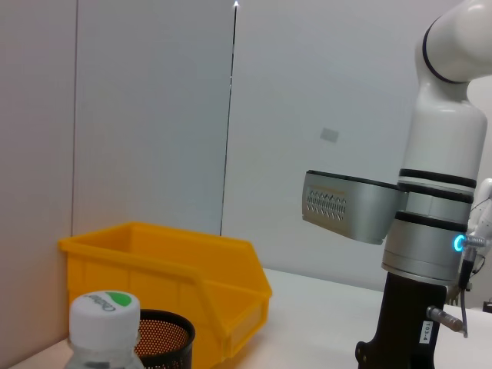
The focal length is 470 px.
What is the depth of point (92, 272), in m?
0.526
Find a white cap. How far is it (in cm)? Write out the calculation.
Location: (104, 317)
Endpoints: (70, 320), (138, 320)
Size in the image = 138 − 70 = 68 px
Physical size ≈ 3.0 cm
Distance from the camera = focal length × physical size ÷ size in the image = 470 × 3.0 ÷ 68 = 20.7 cm
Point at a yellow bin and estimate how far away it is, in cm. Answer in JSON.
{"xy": [185, 269], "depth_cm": 47.2}
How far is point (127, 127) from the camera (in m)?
0.623
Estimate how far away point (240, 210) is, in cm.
90.7
